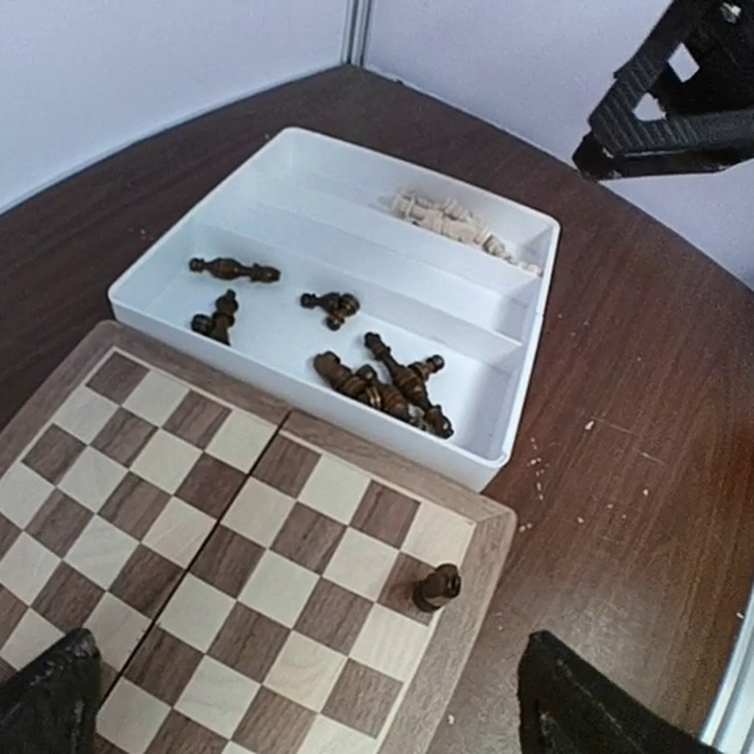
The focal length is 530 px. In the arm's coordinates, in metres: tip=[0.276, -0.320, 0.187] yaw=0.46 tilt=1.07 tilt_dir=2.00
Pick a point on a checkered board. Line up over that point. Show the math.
Checkered board: pixel (286, 644)
Where the gripper would land: (286, 706)
Error right in the image ≈ -0.001 m
Error up in the image ≈ 0.030 m
Image right, in the arm's axes = (cos(yaw), sin(yaw)) = (cos(0.46), sin(0.46)) = (0.896, 0.444)
Image up, in the arm's axes = (-sin(yaw), cos(yaw)) = (-0.444, 0.896)
Move = error right * image right + error up * image up = -0.001 * (0.896, 0.444) + 0.030 * (-0.444, 0.896) = (-0.014, 0.026) m
Goal = tip + move = (0.276, -0.320) + (-0.014, 0.026) = (0.262, -0.294) m
Distance to move = sqrt((-0.014)^2 + 0.026^2) = 0.030 m
Lined up already (within 0.02 m)? 0.030 >= 0.02, so no
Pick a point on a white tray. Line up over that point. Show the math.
White tray: pixel (300, 211)
Where the gripper would land: (286, 706)
Error right in the image ≈ 0.000 m
Error up in the image ≈ 0.372 m
Image right, in the arm's axes = (cos(yaw), sin(yaw)) = (cos(0.46), sin(0.46)) = (0.896, 0.444)
Image up, in the arm's axes = (-sin(yaw), cos(yaw)) = (-0.444, 0.896)
Move = error right * image right + error up * image up = 0.000 * (0.896, 0.444) + 0.372 * (-0.444, 0.896) = (-0.165, 0.333) m
Goal = tip + move = (0.276, -0.320) + (-0.165, 0.333) = (0.111, 0.013) m
Distance to move = sqrt((-0.165)^2 + 0.333^2) = 0.372 m
Lined up already (within 0.02 m)? 0.372 >= 0.02, so no
